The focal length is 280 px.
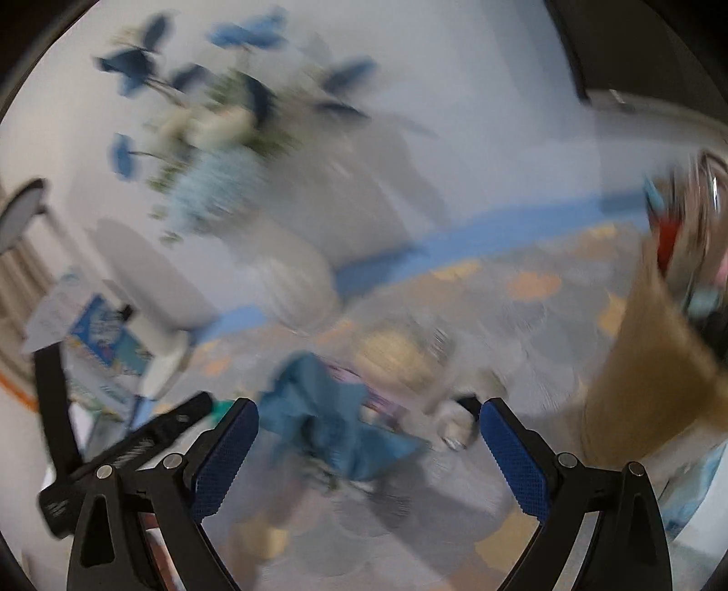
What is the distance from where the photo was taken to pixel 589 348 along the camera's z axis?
0.521 feet

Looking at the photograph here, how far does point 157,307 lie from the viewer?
1.476 feet

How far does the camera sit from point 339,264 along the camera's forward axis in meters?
0.384

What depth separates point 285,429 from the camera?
0.175 meters

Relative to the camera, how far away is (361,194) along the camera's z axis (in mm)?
312

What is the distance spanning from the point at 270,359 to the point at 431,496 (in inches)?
8.81

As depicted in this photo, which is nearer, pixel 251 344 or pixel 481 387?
pixel 481 387

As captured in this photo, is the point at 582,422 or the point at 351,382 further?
the point at 351,382

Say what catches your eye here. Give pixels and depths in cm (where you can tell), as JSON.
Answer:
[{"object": "basket", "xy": [646, 373]}, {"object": "blue cloth", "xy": [319, 423], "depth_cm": 17.2}]

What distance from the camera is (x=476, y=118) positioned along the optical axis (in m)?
0.234

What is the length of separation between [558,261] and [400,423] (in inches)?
8.58

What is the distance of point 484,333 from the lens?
0.692ft

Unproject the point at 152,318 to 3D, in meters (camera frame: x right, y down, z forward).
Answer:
(-0.429, -0.002, 0.438)

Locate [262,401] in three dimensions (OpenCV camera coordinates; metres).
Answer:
(-0.101, 0.079, 0.248)

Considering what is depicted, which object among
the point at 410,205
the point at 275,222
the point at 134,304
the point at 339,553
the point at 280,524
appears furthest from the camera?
the point at 134,304

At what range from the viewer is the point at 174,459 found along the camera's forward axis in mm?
61

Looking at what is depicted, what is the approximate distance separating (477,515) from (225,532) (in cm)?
21.1

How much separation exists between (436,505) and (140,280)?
1.885ft
